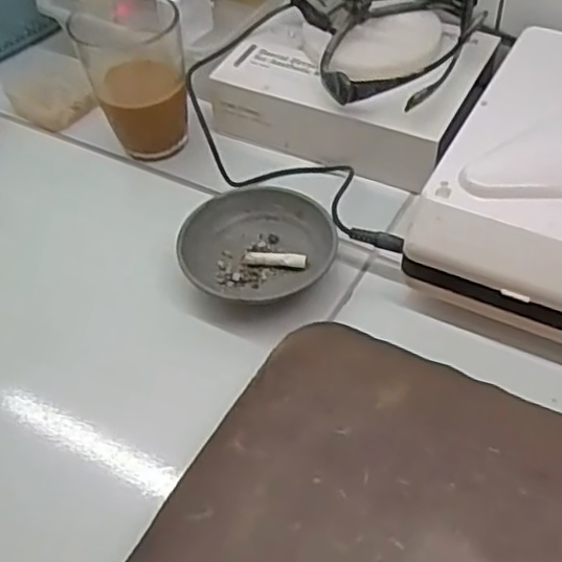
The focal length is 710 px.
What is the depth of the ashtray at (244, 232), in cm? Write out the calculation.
Endpoints: (175, 245), (338, 245)
Actual span ≈ 9.5 cm
Span in pixels = 338 - 175 = 163 px
Depth = focal length × actual span / span in pixels = 710 × 9.5 / 163 = 41.4 cm
